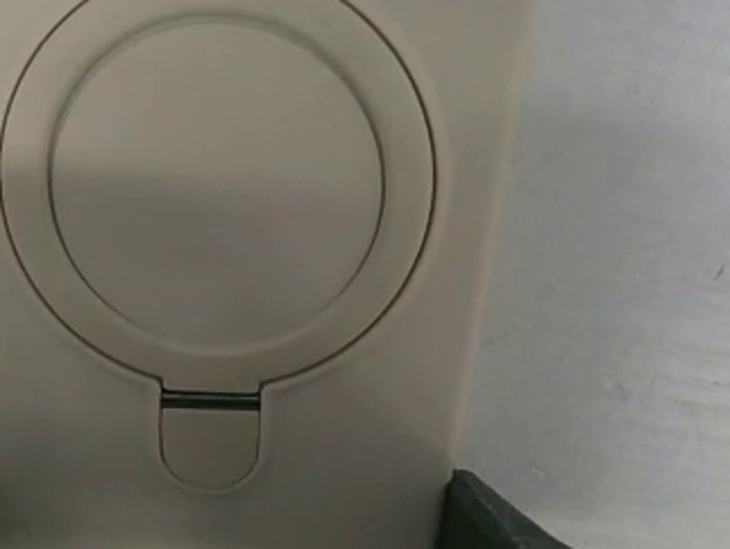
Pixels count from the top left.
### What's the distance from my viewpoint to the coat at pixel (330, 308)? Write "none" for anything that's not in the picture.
none

### Estimate depth: the beige phone case at pixel (221, 212). Write "none" for anything that's not in the picture.
It's roughly 12 centimeters from the lens.

